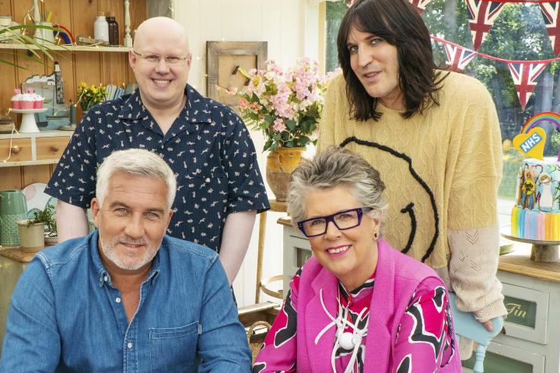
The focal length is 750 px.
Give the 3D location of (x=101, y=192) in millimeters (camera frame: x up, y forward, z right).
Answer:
(-14, 1717, -411)

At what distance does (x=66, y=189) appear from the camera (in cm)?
229

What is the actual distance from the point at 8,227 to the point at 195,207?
4.80ft

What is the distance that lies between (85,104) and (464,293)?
2362 millimetres

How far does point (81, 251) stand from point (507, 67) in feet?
8.42

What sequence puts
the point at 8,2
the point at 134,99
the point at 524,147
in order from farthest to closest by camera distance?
the point at 8,2
the point at 524,147
the point at 134,99

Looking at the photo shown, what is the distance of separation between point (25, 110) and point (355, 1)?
2.06m

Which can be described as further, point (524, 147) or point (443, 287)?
point (524, 147)

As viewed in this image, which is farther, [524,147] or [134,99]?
[524,147]

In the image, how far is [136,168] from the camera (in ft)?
5.51

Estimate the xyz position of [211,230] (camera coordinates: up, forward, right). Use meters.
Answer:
(-0.14, 2.34, -0.21)

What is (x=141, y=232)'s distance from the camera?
66.1 inches

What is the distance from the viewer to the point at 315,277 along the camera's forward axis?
1.74 metres

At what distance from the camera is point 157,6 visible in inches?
155

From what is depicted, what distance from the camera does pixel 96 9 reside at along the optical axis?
12.7 ft

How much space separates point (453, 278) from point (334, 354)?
50cm

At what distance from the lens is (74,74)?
379cm

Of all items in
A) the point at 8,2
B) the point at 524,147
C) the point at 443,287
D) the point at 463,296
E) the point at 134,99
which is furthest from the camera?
the point at 8,2

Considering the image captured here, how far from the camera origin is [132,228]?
1.67 m

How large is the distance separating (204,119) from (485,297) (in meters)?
0.99

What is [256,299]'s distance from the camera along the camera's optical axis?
4.39 meters

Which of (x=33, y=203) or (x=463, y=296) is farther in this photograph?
(x=33, y=203)

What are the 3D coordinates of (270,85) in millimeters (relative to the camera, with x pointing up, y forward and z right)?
(462, 3482, -46)
